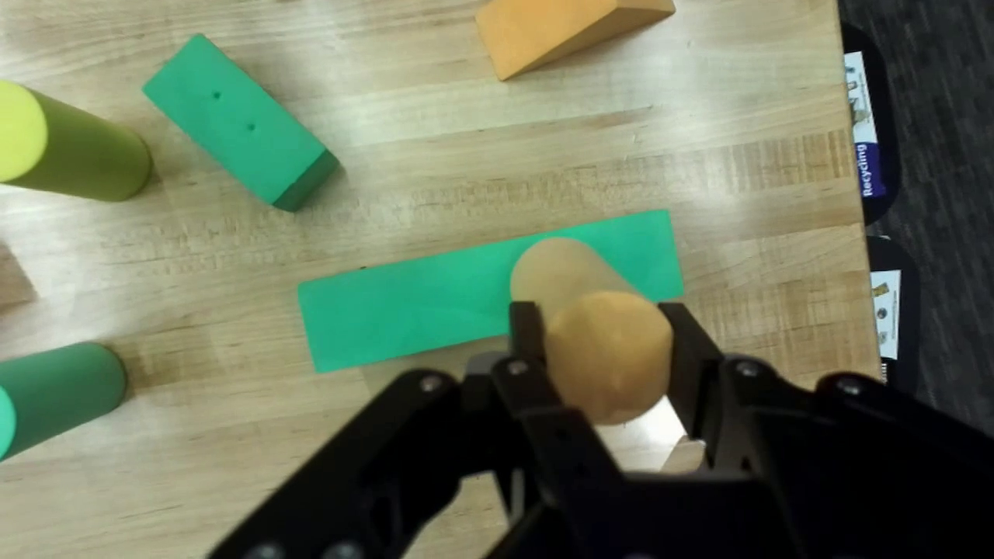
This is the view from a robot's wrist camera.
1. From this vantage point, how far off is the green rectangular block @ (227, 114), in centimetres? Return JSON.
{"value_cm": 25.2}
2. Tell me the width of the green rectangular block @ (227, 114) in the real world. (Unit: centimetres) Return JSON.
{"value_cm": 3.6}
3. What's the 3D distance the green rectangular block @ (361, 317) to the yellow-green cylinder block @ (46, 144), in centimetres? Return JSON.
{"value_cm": 13.2}
